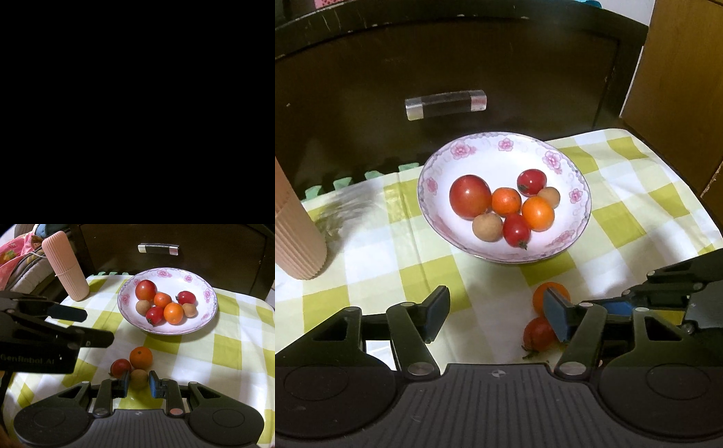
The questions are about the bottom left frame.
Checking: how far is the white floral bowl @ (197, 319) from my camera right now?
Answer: ~19.9 centimeters
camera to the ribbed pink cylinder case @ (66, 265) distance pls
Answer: ~20.7 centimeters
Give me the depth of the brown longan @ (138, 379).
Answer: ~14.8 centimeters
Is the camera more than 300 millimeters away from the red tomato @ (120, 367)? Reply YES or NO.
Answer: NO
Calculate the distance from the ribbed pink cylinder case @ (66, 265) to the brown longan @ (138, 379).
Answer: ~27.0 centimeters
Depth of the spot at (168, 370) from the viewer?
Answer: ~18.2 centimeters
